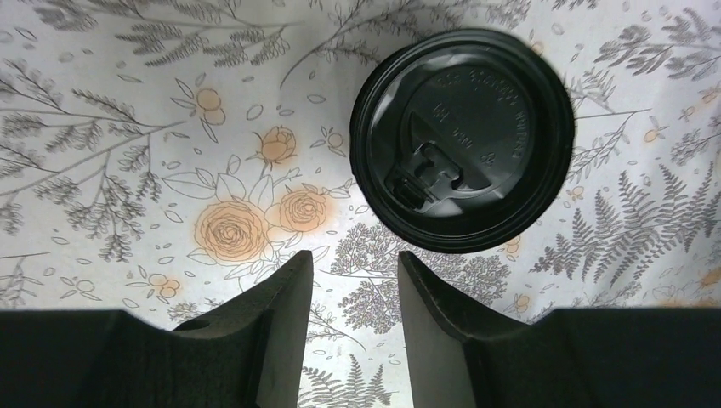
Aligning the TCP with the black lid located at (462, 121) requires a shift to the right.
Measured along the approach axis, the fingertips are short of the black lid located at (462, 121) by 4.8 cm.
